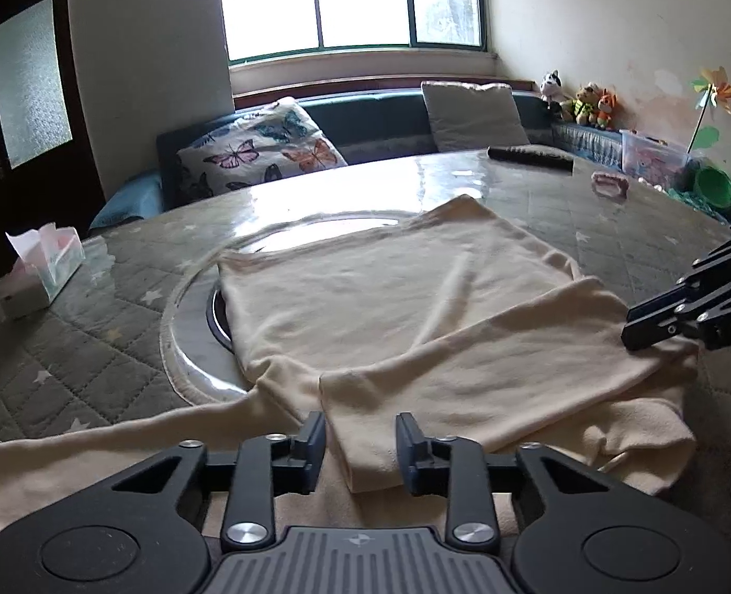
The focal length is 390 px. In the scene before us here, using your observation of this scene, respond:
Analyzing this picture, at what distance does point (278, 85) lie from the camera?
7.170 feet

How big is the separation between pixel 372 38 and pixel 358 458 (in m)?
2.934

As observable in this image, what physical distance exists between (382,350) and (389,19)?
2.935 meters

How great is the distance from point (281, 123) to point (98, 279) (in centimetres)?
137.1

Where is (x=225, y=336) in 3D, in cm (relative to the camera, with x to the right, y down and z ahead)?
(-10.3, 2.8, 27.3)

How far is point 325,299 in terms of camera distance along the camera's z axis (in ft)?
0.971

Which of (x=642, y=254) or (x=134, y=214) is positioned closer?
(x=642, y=254)

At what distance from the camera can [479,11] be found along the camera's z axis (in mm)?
2419

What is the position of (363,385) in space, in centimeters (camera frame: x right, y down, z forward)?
(-0.1, 4.5, 19.5)

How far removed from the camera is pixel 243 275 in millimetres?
336

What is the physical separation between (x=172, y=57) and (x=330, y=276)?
1838 millimetres

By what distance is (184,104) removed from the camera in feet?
5.211

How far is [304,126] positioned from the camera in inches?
61.90

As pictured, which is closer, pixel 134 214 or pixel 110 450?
pixel 110 450

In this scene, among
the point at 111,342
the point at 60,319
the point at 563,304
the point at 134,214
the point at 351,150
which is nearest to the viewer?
the point at 563,304

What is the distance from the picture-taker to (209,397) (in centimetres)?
21.8

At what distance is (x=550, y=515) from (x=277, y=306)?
258 millimetres

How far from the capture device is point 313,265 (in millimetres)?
344

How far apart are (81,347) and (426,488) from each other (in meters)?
0.312

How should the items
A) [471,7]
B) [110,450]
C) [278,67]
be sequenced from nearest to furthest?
[110,450], [278,67], [471,7]

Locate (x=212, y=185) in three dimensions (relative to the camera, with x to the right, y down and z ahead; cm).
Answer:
(-59.1, -44.5, 139.5)

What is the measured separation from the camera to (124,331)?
0.926 ft
